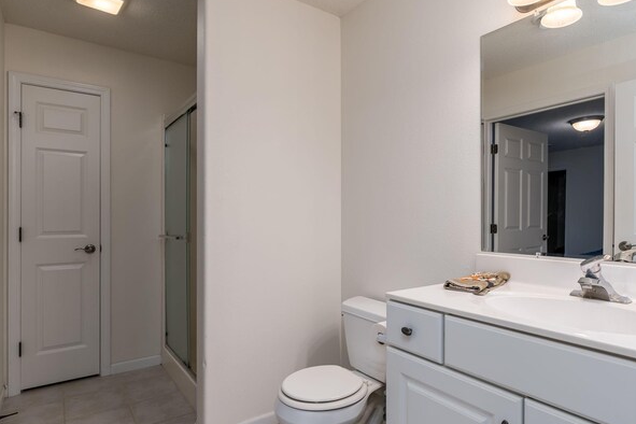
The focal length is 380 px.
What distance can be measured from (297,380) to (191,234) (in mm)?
1204

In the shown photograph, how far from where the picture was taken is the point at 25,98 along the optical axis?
98.4 inches

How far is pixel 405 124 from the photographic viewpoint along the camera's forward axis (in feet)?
6.17

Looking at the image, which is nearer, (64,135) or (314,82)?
(314,82)

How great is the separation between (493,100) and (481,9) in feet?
1.25

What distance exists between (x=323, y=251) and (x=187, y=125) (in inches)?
47.5

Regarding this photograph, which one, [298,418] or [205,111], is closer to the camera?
[298,418]

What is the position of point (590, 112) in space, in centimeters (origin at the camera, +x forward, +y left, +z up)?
(128, -93, 34)

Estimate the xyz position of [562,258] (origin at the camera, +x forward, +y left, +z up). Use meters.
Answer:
(1.33, -0.87, -0.17)

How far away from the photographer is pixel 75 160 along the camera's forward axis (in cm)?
265

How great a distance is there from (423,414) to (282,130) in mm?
1515

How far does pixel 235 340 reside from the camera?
6.29 feet

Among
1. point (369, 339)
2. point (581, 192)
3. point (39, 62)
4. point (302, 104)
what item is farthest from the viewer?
point (39, 62)

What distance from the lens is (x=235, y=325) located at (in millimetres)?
1918

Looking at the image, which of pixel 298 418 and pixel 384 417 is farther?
pixel 384 417

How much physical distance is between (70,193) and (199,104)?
1.39 meters

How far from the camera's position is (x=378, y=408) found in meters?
1.74

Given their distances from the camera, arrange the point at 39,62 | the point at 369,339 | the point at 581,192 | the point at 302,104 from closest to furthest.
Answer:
the point at 581,192, the point at 369,339, the point at 302,104, the point at 39,62

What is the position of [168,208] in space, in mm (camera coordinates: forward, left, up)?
(2847, 1126, 28)

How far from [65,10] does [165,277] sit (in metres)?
1.85

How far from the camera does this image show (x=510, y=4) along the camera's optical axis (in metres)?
1.43

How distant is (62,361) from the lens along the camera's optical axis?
8.50 feet

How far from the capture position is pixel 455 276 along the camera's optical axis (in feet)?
5.40
